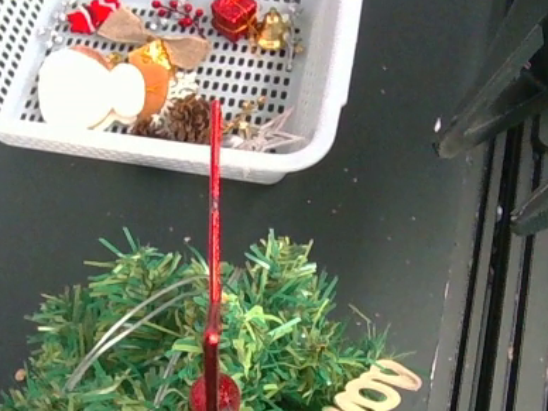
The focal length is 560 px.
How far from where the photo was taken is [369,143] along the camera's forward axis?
0.528 m

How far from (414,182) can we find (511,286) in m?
0.118

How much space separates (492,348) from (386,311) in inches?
3.44

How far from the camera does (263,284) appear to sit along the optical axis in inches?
9.24

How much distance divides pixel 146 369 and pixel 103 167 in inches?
13.75

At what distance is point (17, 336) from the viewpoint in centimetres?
44.5

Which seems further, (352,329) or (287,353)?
(352,329)

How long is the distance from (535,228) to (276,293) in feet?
0.365

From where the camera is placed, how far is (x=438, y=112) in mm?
543

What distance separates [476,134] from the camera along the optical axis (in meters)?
0.273

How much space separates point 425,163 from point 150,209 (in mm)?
251

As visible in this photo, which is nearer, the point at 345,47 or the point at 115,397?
the point at 115,397

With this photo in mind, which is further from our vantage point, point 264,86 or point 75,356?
point 264,86

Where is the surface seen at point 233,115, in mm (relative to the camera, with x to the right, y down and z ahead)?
(-39, -84, 531)

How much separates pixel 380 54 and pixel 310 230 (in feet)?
0.658

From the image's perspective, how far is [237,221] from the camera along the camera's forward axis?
49.3cm

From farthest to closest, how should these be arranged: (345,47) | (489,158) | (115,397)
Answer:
1. (489,158)
2. (345,47)
3. (115,397)

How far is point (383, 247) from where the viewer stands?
1.594 feet

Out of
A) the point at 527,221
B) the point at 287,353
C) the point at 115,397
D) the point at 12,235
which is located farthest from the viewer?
the point at 12,235

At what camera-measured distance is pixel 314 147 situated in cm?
40.2

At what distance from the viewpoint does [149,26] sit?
0.576 m

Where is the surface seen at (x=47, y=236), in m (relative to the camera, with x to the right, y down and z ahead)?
(-0.205, 0.028, 0.483)

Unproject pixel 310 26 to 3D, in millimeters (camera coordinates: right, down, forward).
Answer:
(33, -172, 559)
